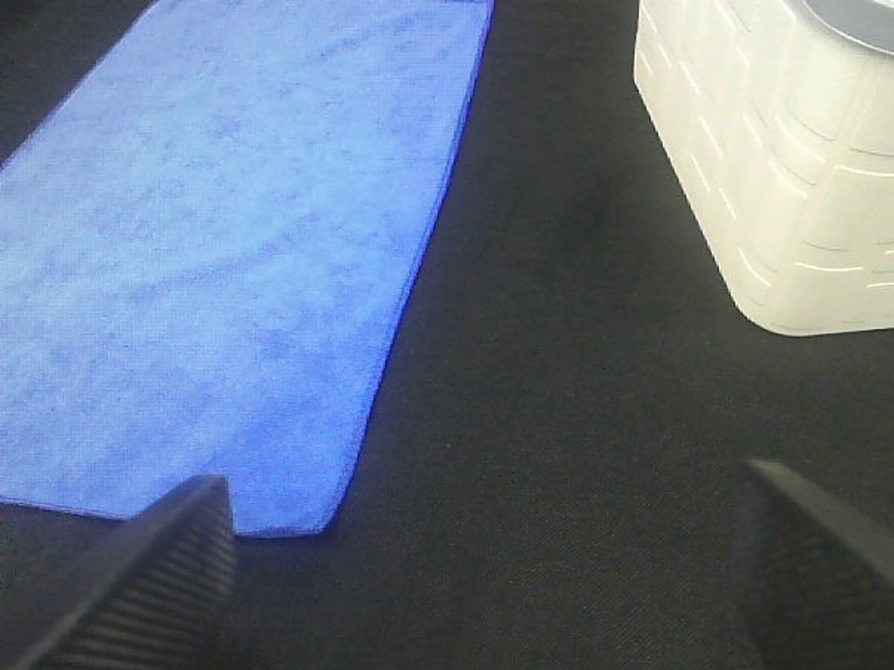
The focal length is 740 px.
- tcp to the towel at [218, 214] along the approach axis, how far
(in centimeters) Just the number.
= 39.9
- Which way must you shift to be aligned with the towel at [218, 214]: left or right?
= left
